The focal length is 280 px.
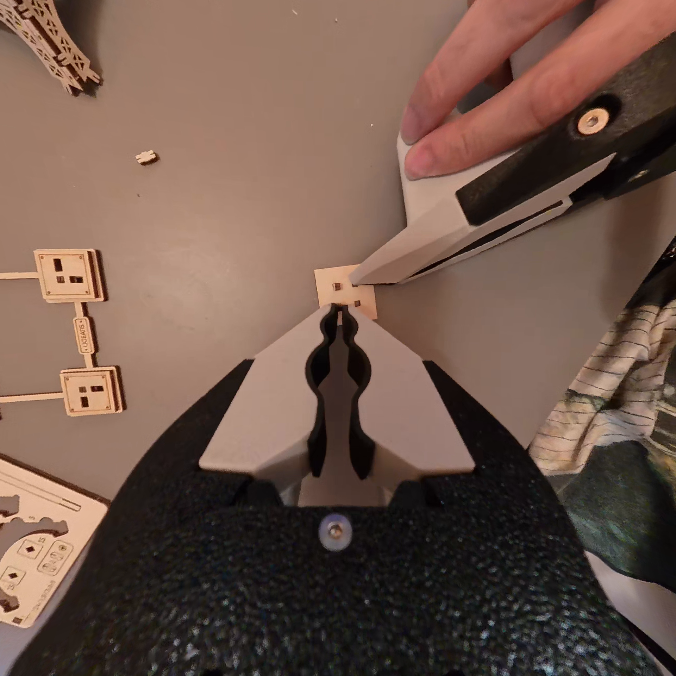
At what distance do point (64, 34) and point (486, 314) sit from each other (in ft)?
0.773

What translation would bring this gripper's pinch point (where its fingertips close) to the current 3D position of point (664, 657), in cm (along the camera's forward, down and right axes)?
(5.3, 24.6, 23.6)

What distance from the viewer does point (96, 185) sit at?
0.135m

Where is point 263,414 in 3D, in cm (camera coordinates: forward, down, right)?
(7.7, 2.1, -2.0)

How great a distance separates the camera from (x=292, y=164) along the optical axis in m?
0.145

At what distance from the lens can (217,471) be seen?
6.4 centimetres

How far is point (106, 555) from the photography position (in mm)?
50

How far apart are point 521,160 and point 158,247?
0.157 meters

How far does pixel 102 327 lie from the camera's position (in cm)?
14.5

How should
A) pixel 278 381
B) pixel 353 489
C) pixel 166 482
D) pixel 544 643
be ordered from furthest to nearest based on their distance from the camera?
pixel 353 489
pixel 278 381
pixel 166 482
pixel 544 643

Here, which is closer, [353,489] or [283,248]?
[283,248]

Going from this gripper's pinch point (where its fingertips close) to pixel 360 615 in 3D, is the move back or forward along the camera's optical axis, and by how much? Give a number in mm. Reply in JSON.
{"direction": "back", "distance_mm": 112}

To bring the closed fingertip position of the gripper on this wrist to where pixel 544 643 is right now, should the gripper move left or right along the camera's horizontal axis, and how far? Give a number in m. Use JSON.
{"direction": "right", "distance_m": 0.028}

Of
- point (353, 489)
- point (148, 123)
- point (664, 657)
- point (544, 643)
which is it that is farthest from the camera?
point (664, 657)

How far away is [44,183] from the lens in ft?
0.432

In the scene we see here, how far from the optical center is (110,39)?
126 millimetres

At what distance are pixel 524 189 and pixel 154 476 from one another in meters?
0.125

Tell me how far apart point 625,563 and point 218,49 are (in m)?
0.413

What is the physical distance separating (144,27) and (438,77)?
0.136 m

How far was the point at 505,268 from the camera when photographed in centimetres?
17.1

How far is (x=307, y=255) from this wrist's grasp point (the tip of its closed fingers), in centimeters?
3.5

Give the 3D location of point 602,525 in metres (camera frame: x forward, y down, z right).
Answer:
(0.220, 0.146, 0.205)

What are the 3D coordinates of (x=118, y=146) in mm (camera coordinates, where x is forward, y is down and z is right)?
(133, -90, -103)

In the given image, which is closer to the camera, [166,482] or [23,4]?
[166,482]

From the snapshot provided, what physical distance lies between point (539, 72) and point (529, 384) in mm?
165

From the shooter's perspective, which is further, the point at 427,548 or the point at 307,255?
the point at 307,255

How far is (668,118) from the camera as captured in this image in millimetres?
71
